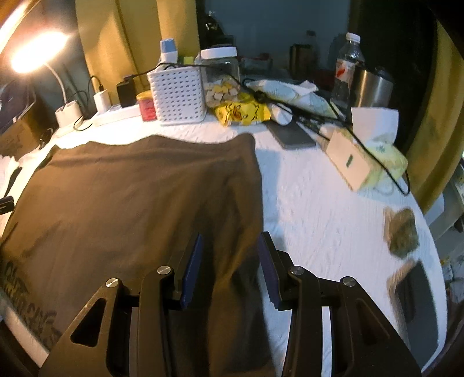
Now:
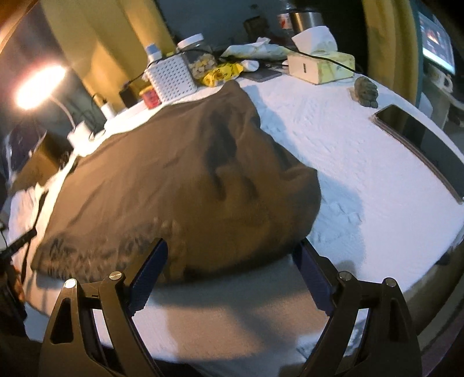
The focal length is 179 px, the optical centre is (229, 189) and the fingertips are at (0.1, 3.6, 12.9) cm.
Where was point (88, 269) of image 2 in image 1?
[40, 326]
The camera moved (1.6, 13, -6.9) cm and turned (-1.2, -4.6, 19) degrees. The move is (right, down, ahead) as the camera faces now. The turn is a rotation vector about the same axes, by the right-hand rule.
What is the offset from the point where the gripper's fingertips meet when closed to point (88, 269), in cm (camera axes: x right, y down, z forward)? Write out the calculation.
Same point in image 1: (40, 326)
Lens distortion: too large to triangulate
Estimated depth ~ 14.8 cm
Right of the camera ~ -16.9 cm
Down from the camera ~ 9.6 cm
Offset = (right, down, depth) - fingertips = (-16.9, 9.6, 14.8) - (0.1, 3.6, 12.9) = (-17.0, 6.0, 1.9) cm
Is that point where the fingertips would close? no
